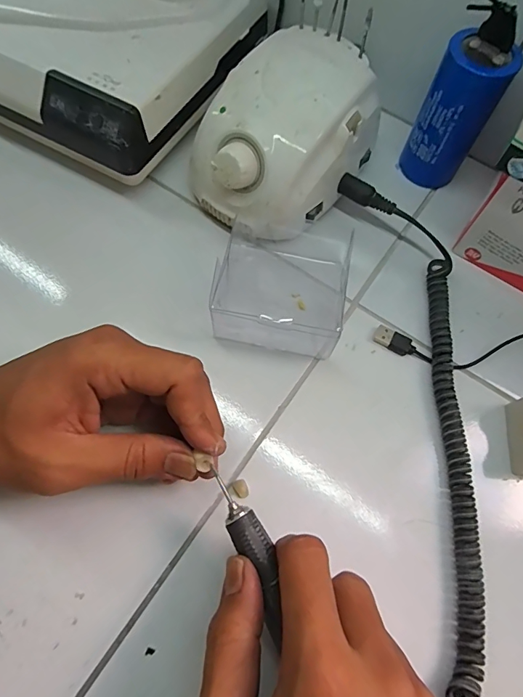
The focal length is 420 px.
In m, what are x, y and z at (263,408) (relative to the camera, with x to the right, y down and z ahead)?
(0.002, 0.040, 0.279)

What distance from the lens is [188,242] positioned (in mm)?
332

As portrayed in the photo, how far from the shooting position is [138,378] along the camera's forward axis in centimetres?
20.4

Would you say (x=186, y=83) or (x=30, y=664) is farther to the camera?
(x=186, y=83)

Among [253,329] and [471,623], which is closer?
[471,623]

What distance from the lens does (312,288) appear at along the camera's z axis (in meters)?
0.316

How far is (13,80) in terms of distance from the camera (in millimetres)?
305

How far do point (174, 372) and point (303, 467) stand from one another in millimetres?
114

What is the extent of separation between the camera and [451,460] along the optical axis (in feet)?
0.858

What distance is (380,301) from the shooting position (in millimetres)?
312

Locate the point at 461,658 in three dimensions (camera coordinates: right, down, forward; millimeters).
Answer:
(106, 164, 221)

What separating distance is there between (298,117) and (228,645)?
29.6cm

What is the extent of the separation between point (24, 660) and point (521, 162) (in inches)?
15.21

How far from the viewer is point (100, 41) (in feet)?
1.017

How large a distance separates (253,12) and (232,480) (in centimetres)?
37.1

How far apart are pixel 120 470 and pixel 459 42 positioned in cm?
33.9

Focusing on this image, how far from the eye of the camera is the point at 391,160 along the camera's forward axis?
369 mm

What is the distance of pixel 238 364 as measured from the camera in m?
0.289

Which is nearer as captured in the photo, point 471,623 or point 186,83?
point 471,623

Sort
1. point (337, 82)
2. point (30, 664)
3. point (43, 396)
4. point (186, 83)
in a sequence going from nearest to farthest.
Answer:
point (43, 396) → point (30, 664) → point (337, 82) → point (186, 83)

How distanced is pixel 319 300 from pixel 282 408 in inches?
3.45

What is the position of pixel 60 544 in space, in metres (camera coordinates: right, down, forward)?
(-0.114, 0.111, 0.245)

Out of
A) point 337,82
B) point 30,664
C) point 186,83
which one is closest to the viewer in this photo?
point 30,664
